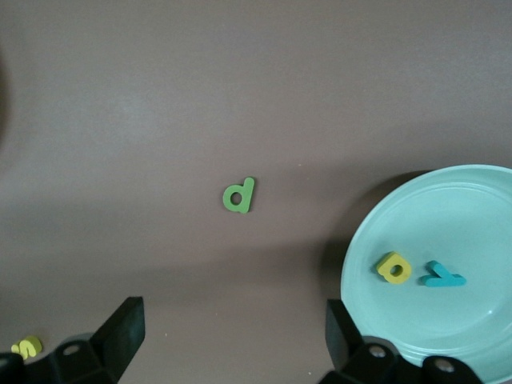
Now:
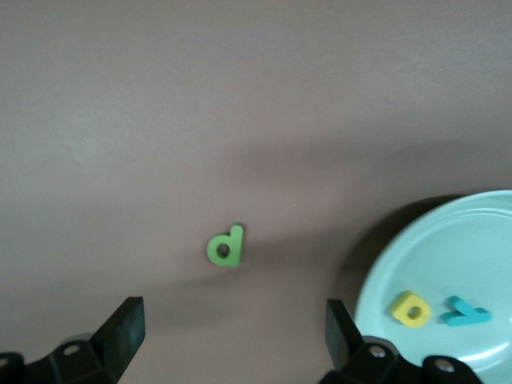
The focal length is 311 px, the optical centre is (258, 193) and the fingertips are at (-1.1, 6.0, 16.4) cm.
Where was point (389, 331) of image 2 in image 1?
[373, 287]
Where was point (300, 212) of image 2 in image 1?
[304, 172]
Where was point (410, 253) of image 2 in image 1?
[396, 217]
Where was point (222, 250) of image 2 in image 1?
[235, 197]
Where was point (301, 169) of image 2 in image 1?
[308, 135]
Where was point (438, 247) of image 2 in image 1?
[422, 214]
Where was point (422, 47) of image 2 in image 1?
[423, 38]
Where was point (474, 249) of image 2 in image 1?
[453, 219]
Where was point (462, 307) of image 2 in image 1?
[439, 270]
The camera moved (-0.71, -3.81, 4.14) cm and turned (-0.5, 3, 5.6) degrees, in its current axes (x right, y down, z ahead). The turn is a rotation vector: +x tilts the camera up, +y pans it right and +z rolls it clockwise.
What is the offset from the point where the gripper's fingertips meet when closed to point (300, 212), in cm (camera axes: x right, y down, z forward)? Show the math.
Match in image 1: (304, 172)
Lens distortion: small
With the camera's turn undone = (304, 172) rotated by (0.5, -3, -5.6) degrees = (285, 166)
Shift in y = 166 - 212 = -46 px
Pixels from centre = 166 - 193 = -27 px
Depth = (focal length × move down - pixels from centre × move ahead) / shift = (311 × (-3.81) - (-27) × 4.14) / (-46) = (-1184.91 - (-111.78)) / (-46) = -1073.13 / (-46) = 23.3 cm
Right of the camera = (x - centre x) × depth / focal length = (300 - 258) × 23.3 / 311 = 3.1 cm
Down from the camera = (y - centre y) × depth / focal length = (212 - 193) × 23.3 / 311 = 1.4 cm
Offset = (right, down, depth) - fingertips = (3.1, 1.4, 23.3) - (-1.1, 6.0, 16.4) = (4.2, -4.6, 6.9) cm
Is that point where the fingertips would close? no
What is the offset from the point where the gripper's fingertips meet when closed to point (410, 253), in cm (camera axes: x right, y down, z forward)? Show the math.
Match in image 1: (396, 217)
Lens distortion: small
With the camera's turn undone = (396, 217) rotated by (0.5, -3, -5.6) degrees = (378, 201)
Shift in y = 201 - 253 = -52 px
Pixels from centre = 201 - 193 = 8 px
Depth = (focal length × move down - pixels from centre × move ahead) / shift = (311 × (-3.81) - 8 × 4.14) / (-52) = (-1184.91 - 33.12) / (-52) = -1218.03 / (-52) = 23.4 cm
Right of the camera = (x - centre x) × depth / focal length = (410 - 258) × 23.4 / 311 = 11.4 cm
Down from the camera = (y - centre y) × depth / focal length = (253 - 193) × 23.4 / 311 = 4.5 cm
Offset = (right, down, depth) - fingertips = (11.4, 4.5, 23.4) - (-1.1, 6.0, 16.4) = (12.5, -1.5, 7.0) cm
Is that point where the fingertips would close? no
